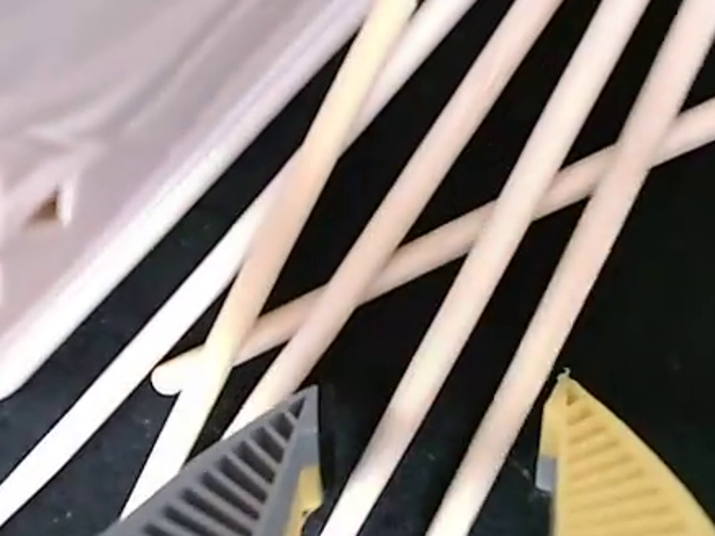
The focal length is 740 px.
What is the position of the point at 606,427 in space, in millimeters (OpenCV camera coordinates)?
(36, 23, 106)

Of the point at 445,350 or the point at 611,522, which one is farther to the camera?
the point at 445,350

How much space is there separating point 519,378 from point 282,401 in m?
0.041

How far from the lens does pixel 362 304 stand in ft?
0.415

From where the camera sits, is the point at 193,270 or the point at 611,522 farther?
the point at 193,270

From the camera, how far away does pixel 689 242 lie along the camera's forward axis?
0.381ft

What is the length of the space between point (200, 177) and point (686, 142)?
7.8 cm

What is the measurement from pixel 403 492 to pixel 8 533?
0.251ft

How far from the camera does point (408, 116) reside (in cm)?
12.1

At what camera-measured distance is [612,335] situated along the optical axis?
4.72 inches

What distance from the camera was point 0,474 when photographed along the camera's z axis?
141mm

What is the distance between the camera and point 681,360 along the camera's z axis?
0.389ft

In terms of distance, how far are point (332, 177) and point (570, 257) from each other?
0.041 meters

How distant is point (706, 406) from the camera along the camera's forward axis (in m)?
0.119

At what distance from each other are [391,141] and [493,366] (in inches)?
1.61

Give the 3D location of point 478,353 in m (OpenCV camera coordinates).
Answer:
(0.020, 0.014, 0.123)

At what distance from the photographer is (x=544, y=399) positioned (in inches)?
4.91

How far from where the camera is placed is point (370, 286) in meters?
0.125

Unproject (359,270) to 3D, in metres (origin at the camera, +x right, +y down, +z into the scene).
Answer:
(0.000, 0.000, 0.123)
